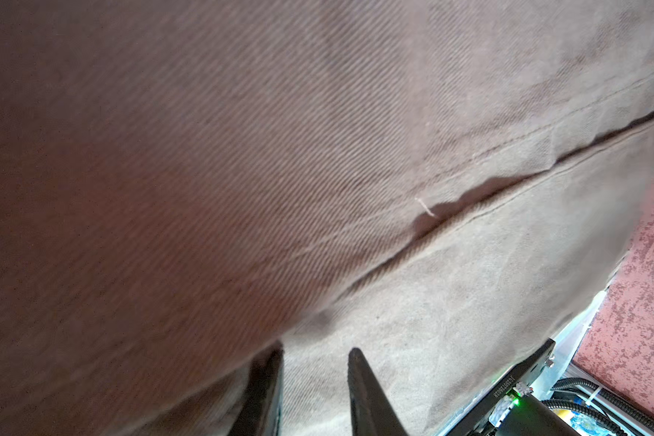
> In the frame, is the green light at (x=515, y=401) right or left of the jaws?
Right.
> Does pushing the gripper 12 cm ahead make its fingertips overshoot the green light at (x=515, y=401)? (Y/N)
Y.
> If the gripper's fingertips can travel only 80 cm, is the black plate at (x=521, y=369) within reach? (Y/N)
Y.
